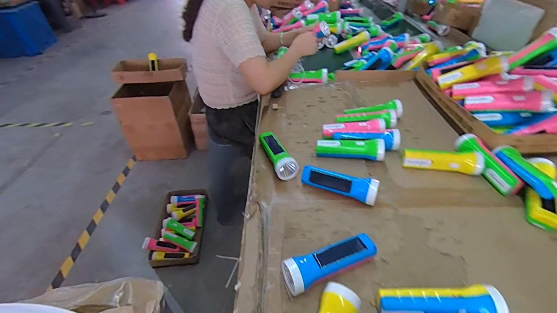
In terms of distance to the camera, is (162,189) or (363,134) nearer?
(363,134)

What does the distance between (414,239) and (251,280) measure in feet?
1.015

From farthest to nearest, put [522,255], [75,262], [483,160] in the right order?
[75,262] → [483,160] → [522,255]

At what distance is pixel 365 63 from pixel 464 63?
0.324 m

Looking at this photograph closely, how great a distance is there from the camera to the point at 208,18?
0.844 metres

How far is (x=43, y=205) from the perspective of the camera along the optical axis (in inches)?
52.70

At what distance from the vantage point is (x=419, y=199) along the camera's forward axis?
1.854ft

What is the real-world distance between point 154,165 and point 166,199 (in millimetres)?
353

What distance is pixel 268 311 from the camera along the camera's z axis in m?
0.414

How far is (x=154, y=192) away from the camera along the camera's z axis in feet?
4.915

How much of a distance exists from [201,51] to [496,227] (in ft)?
3.044

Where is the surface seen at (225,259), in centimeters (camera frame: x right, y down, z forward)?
(-24.5, 47.7, 124.0)

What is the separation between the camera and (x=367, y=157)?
0.654 metres

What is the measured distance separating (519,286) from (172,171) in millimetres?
1612

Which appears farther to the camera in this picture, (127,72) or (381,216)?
(127,72)

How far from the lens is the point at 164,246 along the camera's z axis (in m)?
1.207

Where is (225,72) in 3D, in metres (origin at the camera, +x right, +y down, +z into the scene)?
(-0.193, -0.304, 0.972)

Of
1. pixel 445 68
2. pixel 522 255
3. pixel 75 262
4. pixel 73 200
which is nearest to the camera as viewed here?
pixel 522 255

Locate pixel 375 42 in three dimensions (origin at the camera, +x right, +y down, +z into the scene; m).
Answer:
(0.394, -0.463, 1.092)

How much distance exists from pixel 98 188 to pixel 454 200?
1683 millimetres

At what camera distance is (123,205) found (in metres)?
1.448

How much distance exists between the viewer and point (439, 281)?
446mm

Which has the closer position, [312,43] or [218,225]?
[312,43]
